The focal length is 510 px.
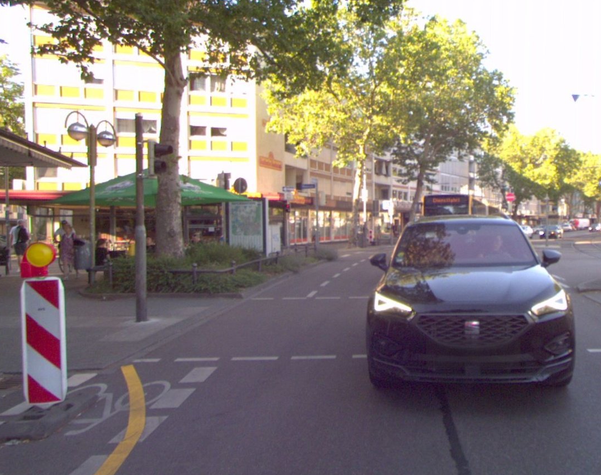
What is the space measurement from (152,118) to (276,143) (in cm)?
810

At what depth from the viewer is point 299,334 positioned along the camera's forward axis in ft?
26.3

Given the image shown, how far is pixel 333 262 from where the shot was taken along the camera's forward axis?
21242 millimetres

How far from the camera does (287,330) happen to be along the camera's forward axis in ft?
27.3

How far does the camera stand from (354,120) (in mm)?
33996

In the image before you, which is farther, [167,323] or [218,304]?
[218,304]

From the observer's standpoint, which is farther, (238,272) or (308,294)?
(238,272)

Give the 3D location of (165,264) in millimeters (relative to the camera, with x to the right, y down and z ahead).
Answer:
(-2798, 605, 11898)

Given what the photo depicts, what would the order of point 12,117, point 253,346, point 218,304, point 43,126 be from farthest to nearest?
point 12,117
point 43,126
point 218,304
point 253,346

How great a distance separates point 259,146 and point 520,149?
49.0 metres

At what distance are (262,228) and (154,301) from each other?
662 centimetres

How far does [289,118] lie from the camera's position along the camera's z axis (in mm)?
31701

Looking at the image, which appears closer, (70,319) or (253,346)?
(253,346)

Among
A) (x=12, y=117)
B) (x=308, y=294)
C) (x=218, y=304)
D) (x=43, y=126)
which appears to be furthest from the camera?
(x=12, y=117)

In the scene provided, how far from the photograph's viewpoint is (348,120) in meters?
35.1

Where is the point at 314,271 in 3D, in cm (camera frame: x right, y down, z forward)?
(63, 117, 1750)

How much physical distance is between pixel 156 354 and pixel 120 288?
4.92 m

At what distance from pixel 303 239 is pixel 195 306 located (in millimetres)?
30387

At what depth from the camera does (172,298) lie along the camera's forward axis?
38.2 feet

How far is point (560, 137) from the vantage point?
70.8 m

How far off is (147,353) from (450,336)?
4.82 m

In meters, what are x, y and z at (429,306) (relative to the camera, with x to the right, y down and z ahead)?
(1.09, 0.58, 4.09)

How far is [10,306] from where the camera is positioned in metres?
4.58
